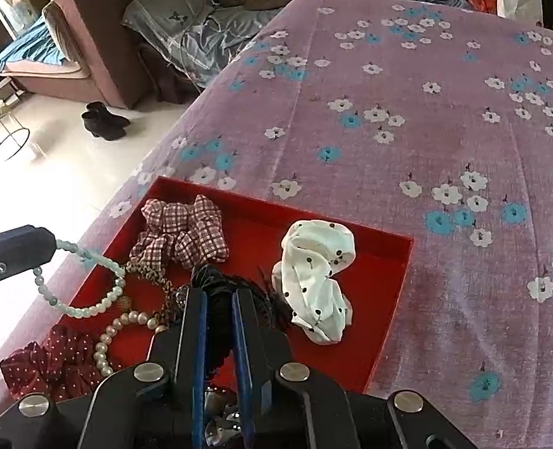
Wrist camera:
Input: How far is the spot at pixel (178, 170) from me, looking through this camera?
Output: Approx. 37.4 cm.
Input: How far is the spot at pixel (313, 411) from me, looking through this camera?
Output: Approx. 7.0 cm.
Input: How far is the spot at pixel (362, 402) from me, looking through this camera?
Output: Approx. 7.8 cm.
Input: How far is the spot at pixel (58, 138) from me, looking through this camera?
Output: Approx. 185.6 cm.
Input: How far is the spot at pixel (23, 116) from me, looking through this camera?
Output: Approx. 214.8 cm.
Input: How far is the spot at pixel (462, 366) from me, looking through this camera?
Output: Approx. 22.8 cm.
